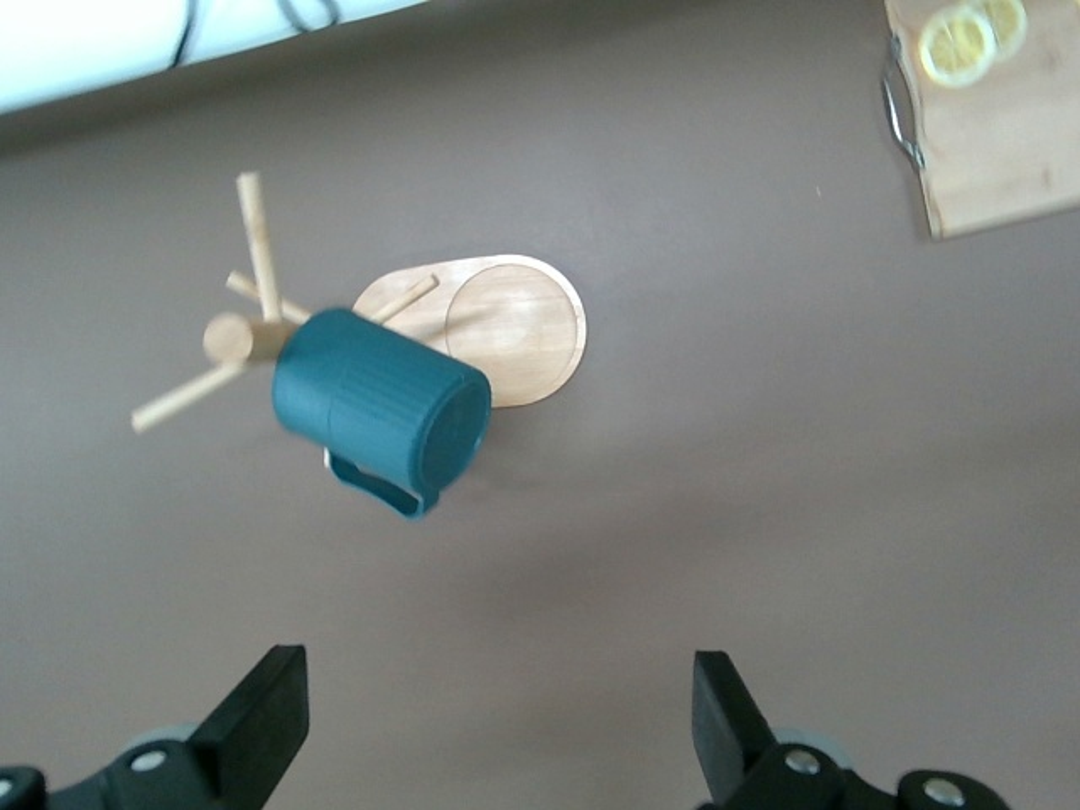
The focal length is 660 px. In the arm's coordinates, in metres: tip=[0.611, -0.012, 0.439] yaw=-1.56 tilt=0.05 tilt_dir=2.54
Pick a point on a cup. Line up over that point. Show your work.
Cup: pixel (378, 414)
Going straight down, the gripper lands at: (548, 417)
Error right in the picture ≈ -0.083 m
Error up in the picture ≈ 0.038 m
Picture right, in the arm's axes = (cos(yaw), sin(yaw)) = (cos(-1.56), sin(-1.56)) = (0.011, -1.000)
Picture up, in the arm's axes = (-sin(yaw), cos(yaw)) = (1.000, 0.011)
Move = error right × picture right + error up × picture up = -0.083 × (0.011, -1.000) + 0.038 × (1.000, 0.011) = (0.037, 0.083) m
New position = tip + move = (0.611, -0.012) + (0.037, 0.083) = (0.648, 0.071) m
Length of the move = √(0.037² + 0.083²) = 0.091 m
Already lined up (within 0.02 m)? 0.091 ≥ 0.02, so no
